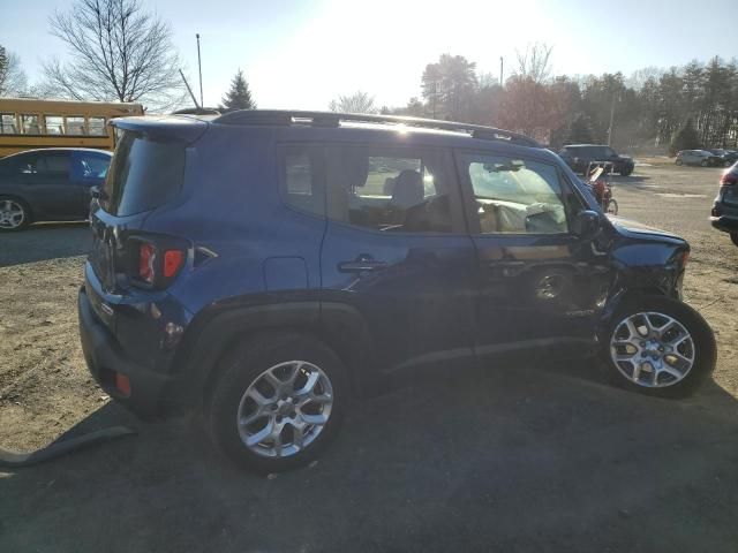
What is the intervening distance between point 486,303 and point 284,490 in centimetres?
154

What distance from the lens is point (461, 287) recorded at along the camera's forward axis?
10.2 feet

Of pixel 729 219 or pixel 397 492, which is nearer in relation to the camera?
pixel 397 492

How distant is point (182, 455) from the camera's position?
9.87 feet

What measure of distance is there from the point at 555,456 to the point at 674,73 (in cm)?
8156

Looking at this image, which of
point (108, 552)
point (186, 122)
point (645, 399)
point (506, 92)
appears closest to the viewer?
point (108, 552)

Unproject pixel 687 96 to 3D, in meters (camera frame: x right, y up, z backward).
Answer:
(39.46, 22.33, -66.44)

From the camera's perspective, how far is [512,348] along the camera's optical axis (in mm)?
3396

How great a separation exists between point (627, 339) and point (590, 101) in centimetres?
7041

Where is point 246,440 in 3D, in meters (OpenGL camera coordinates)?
(-0.62, -0.83, -2.72)

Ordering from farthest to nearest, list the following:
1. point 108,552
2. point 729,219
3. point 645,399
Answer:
point 729,219
point 645,399
point 108,552

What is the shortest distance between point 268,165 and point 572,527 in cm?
226

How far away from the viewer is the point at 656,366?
3.77 meters

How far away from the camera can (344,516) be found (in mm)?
2541

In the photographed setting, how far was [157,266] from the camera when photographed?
243 centimetres

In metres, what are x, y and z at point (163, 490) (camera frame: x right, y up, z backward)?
(-1.04, -1.08, -2.71)

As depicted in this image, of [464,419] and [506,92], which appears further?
[506,92]

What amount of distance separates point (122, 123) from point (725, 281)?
277 inches

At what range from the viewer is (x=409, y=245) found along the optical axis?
9.62ft

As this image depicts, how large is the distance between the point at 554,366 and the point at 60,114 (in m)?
17.5

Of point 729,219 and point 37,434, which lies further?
point 729,219

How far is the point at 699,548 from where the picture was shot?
93.6 inches

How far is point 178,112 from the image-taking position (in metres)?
3.28
